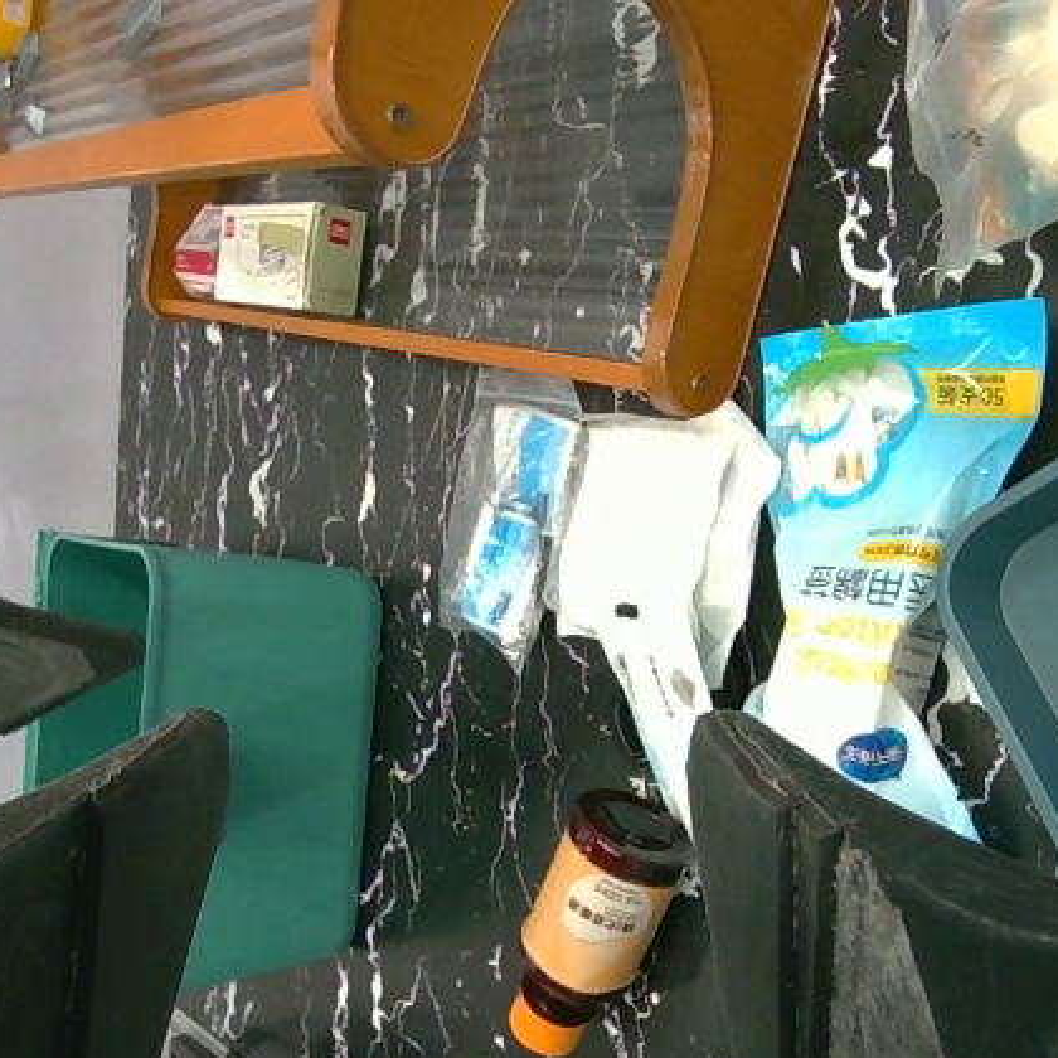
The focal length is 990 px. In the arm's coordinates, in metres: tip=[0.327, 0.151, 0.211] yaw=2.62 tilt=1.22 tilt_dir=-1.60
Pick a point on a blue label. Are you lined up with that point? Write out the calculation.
Blue label: at (870, 756)
Where the gripper would land if it went straight down: (1014, 718)
Gap right in the picture ≈ -0.024 m
Gap up in the picture ≈ -0.011 m
Picture right, in the arm's axes = (cos(yaw), sin(yaw)) = (cos(2.62), sin(2.62)) = (-0.867, 0.498)
Picture up, in the arm's axes = (-sin(yaw), cos(yaw)) = (-0.498, -0.867)
Move = gap right × picture right + gap up × picture up = -0.024 × (-0.867, 0.498) + (-0.011) × (-0.498, -0.867) = (0.026, -0.002) m
Goal = tip + move = (0.327, 0.151) + (0.026, -0.002) = (0.353, 0.149) m
Length of the move = √(0.026² + (-0.002)²) = 0.026 m
Lined up (within 0.02 m)? 0.026 ≥ 0.02, so no
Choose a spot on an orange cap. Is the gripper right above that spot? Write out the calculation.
Orange cap: at (550, 1039)
Where the gripper would land if it went straight down: (1014, 718)
Gap right in the picture ≈ -0.160 m
Gap up in the picture ≈ -0.119 m
Picture right, in the arm's axes = (cos(yaw), sin(yaw)) = (cos(2.62), sin(2.62)) = (-0.867, 0.498)
Picture up, in the arm's axes = (-sin(yaw), cos(yaw)) = (-0.498, -0.867)
Move = gap right × picture right + gap up × picture up = -0.160 × (-0.867, 0.498) + (-0.119) × (-0.498, -0.867) = (0.198, 0.023) m
Goal = tip + move = (0.327, 0.151) + (0.198, 0.023) = (0.525, 0.174) m
Length of the move = √(0.198² + 0.023²) = 0.199 m
Lined up (within 0.02 m)? 0.199 ≥ 0.02, so no
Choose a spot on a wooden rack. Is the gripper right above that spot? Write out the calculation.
Wooden rack: at (394, 74)
Where the gripper would land if it went straight down: (1014, 718)
Gap right in the picture ≈ -0.067 m
Gap up in the picture ≈ 0.152 m
Picture right, in the arm's axes = (cos(yaw), sin(yaw)) = (cos(2.62), sin(2.62)) = (-0.867, 0.498)
Picture up, in the arm's axes = (-sin(yaw), cos(yaw)) = (-0.498, -0.867)
Move = gap right × picture right + gap up × picture up = -0.067 × (-0.867, 0.498) + 0.152 × (-0.498, -0.867) = (-0.018, -0.165) m
Goal = tip + move = (0.327, 0.151) + (-0.018, -0.165) = (0.309, -0.014) m
Length of the move = √((-0.018)² + (-0.165)²) = 0.166 m
Lined up (within 0.02 m)? 0.166 ≥ 0.02, so no
